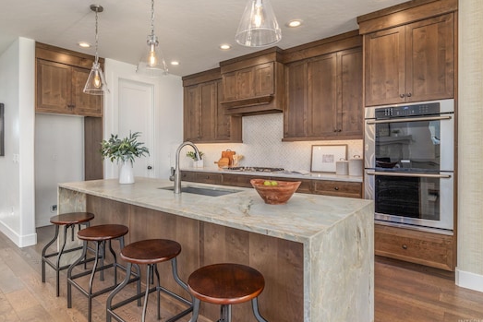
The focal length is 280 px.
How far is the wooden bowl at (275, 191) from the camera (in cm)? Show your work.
Opposite edges: (250, 182), (299, 185)
Actual size ~ 29.3 cm
Size in the image = sqrt((299 - 250)**2 + (185 - 182)**2) = 49 px
Depth = focal length * actual size / size in the image = 280 * 29.3 / 49 = 167.4 cm
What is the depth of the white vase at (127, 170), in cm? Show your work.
Opposite edges: (126, 160), (126, 184)
Actual size ~ 23.8 cm
Size in the image = 184 - 160 = 24 px
Depth = focal length * actual size / size in the image = 280 * 23.8 / 24 = 277.7 cm
